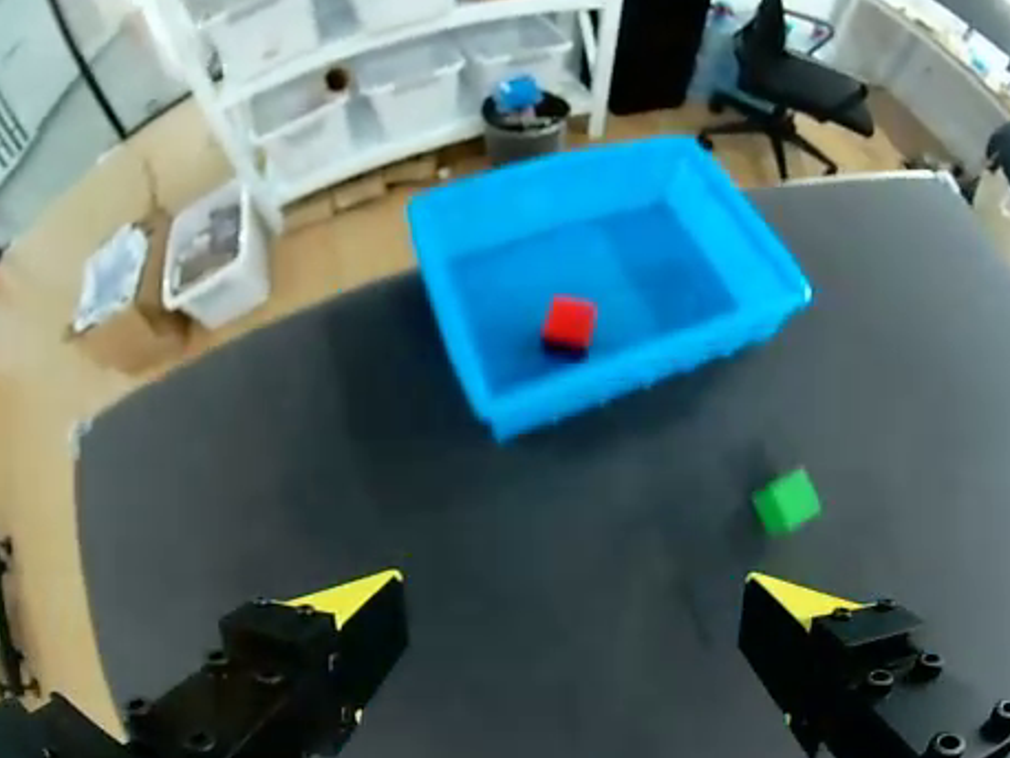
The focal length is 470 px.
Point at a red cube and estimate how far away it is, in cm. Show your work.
Position in the image: (570, 320)
Edge pixels: (563, 350), (575, 299)
Size in the image = sqrt((575 - 563)^2 + (350 - 299)^2) = 52 px
Physical size: about 3.5 cm
Distance = focal length * physical size / size in the image = 470 * 3.5 / 52 = 31.6 cm
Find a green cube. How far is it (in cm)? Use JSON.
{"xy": [786, 503], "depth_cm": 26.8}
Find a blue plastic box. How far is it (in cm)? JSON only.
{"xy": [638, 228], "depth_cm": 36.5}
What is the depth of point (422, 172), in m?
1.26
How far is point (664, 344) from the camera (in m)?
0.25
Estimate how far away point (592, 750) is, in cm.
23.2
